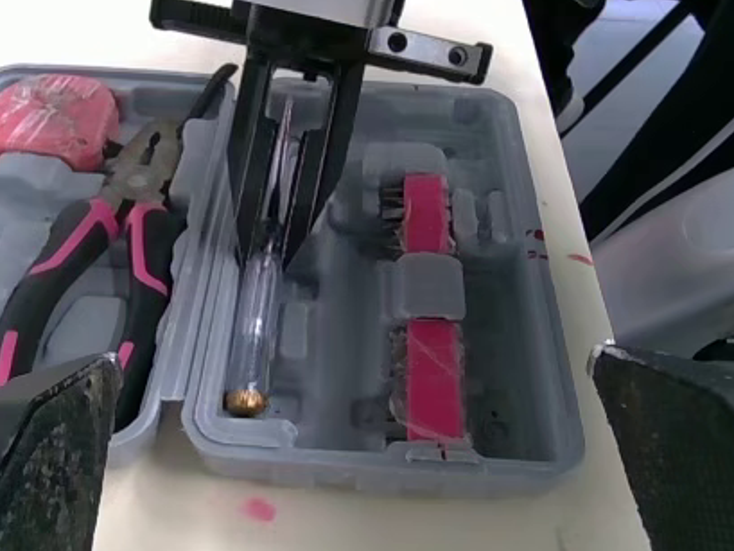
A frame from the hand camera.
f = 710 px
| the point at (117, 88) depth | 31.1 centimeters |
| d(the point at (429, 63), the point at (200, 135)) | 11.3 centimeters |
| closer one (the point at (643, 298), the point at (429, 63)) | The point at (429, 63) |
| extra camera distance the point at (200, 135) compared to the point at (42, 429) | 22.0 centimeters |
| the point at (88, 336) range from camera | 22.8 centimeters |
